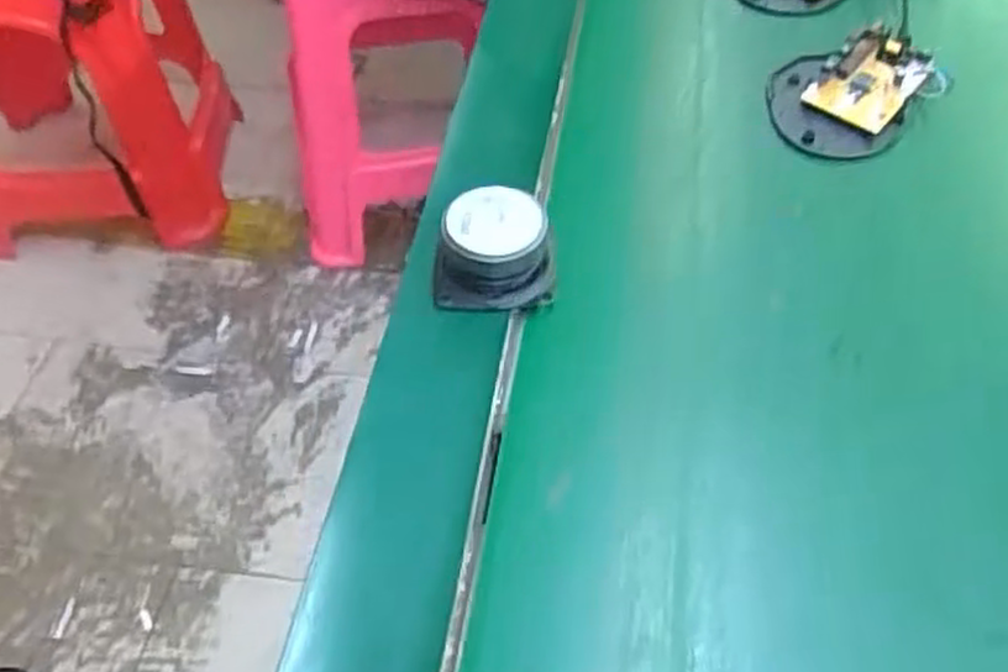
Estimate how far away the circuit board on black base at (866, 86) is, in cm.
48.9
